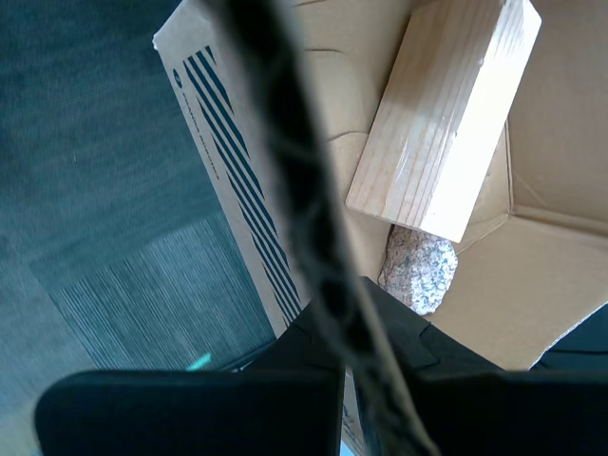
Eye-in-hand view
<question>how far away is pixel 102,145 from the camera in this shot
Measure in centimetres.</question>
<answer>17.4</answer>
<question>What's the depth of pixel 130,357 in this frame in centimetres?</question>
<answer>18.7</answer>
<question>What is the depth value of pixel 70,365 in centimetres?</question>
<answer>17.6</answer>
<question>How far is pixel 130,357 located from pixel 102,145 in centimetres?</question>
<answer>10.5</answer>
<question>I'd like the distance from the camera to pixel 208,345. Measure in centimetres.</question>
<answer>20.5</answer>
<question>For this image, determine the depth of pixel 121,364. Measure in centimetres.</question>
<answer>18.6</answer>
